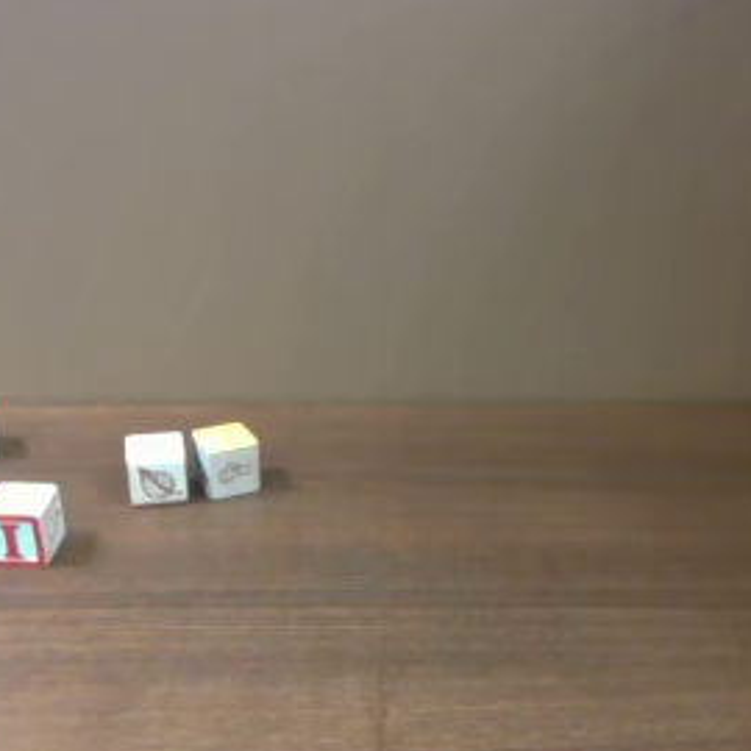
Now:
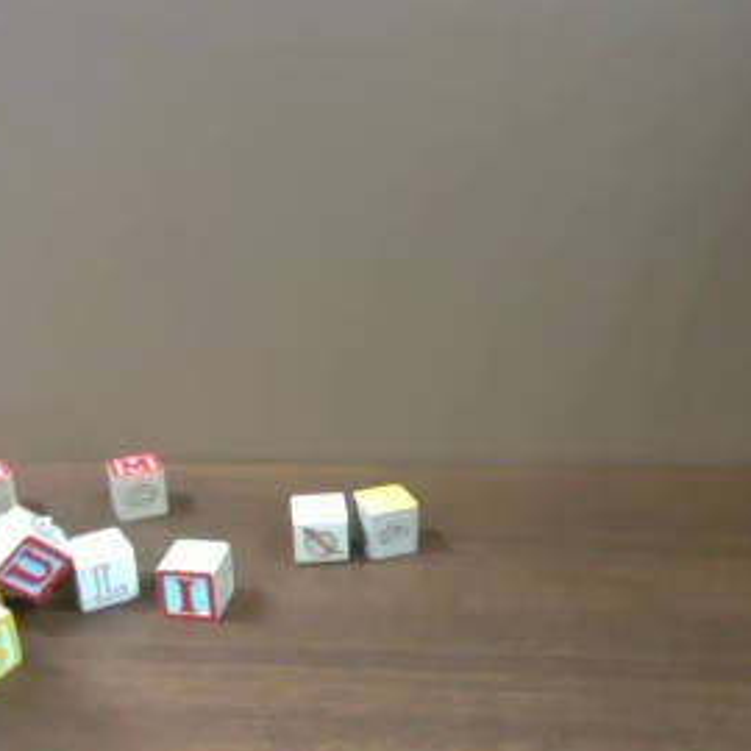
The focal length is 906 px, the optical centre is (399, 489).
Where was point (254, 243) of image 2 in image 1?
[80, 168]
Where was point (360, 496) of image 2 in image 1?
[198, 435]
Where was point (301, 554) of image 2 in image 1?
[138, 496]
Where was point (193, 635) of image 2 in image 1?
[20, 582]
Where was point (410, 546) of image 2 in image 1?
[252, 485]
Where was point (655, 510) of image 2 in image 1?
[498, 445]
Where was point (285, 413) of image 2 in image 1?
[122, 351]
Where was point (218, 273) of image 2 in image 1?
[42, 201]
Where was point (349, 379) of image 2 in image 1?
[188, 315]
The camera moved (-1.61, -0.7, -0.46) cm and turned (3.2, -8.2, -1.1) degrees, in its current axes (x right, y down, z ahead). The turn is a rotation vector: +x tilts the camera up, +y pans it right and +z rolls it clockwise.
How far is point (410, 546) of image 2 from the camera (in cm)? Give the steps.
Same point in image 1: (252, 485)
Lens distortion: small
With the camera's turn undone = (252, 485) rotated by (-3.2, 8.2, 1.1) degrees = (382, 534)
Disparity in x = 382 − 410 = -28 px
Pixels from centre = 382 − 399 = -17 px
Depth = (focal length × move right − pixels from centre × move ahead) / disparity = (906 × (-1.61) − (-17) × (-0.46)) / (-28) = (-1458.66 − 7.82) / (-28) = -1466.48 / (-28) = 52.4 cm
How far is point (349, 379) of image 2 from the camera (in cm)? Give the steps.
Same point in image 1: (188, 315)
Lens distortion: small
With the camera's turn undone = (188, 315) rotated by (-3.2, 8.2, 1.1) degrees = (325, 368)
Disparity in x = 325 − 349 = -24 px
Pixels from centre = 325 − 399 = -74 px
Depth = (focal length × move right − pixels from centre × move ahead) / disparity = (906 × (-1.61) − (-74) × (-0.46)) / (-24) = (-1458.66 − 34.04) / (-24) = -1492.7 / (-24) = 62.2 cm
